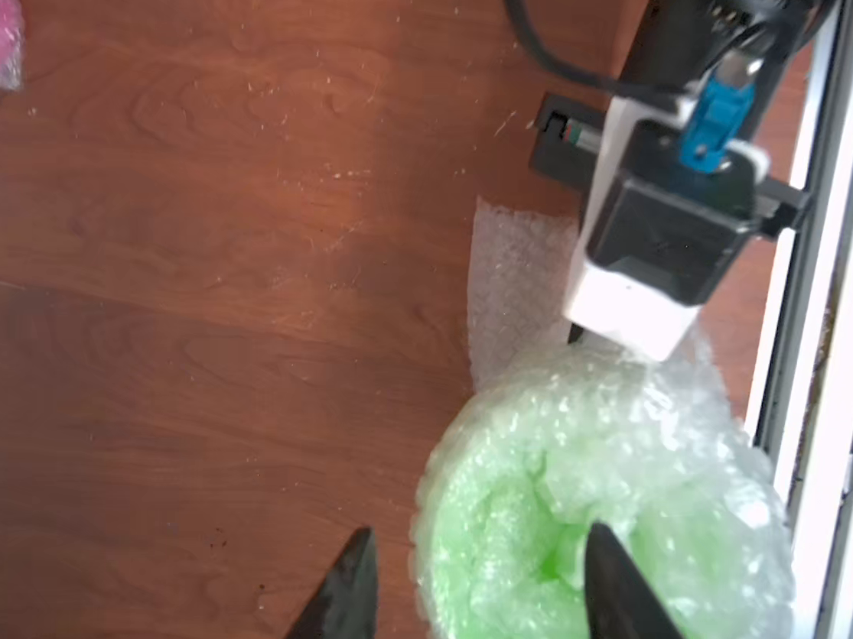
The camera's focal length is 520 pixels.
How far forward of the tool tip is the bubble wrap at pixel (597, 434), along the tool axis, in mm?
41 mm
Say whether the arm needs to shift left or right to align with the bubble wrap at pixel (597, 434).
right
